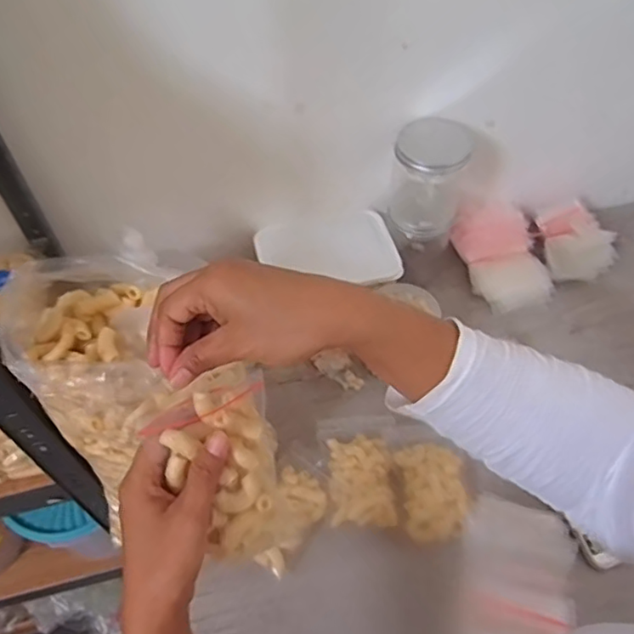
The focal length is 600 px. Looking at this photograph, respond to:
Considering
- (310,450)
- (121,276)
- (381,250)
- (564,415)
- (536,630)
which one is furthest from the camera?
(381,250)

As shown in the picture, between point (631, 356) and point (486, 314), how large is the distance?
0.671 feet

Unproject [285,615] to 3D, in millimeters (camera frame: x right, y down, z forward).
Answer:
(-36, 332, 653)

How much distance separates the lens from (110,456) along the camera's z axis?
50.0 cm

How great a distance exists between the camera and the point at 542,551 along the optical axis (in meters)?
0.659

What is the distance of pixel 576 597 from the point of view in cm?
64.0

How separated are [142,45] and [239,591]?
60.2 centimetres

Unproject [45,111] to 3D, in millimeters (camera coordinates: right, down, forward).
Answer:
(-295, -221, 649)

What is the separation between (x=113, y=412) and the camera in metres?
0.465

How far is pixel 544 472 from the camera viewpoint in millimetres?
407

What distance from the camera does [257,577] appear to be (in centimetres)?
67.1

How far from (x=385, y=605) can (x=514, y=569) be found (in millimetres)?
147

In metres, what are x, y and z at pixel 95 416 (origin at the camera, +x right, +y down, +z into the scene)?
(-0.175, 0.079, 0.462)

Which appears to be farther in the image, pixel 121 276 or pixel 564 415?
pixel 121 276

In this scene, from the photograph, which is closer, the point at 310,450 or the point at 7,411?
the point at 7,411

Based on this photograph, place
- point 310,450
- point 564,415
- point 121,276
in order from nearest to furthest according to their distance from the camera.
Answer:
point 564,415 < point 121,276 < point 310,450

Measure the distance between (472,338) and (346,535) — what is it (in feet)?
1.311

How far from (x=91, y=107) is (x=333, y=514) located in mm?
537

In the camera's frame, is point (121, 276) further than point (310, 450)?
No

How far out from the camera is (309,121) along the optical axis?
73.6 cm

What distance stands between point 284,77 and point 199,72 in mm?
94

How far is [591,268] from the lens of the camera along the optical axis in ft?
2.977

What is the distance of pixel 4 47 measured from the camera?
23.45 inches
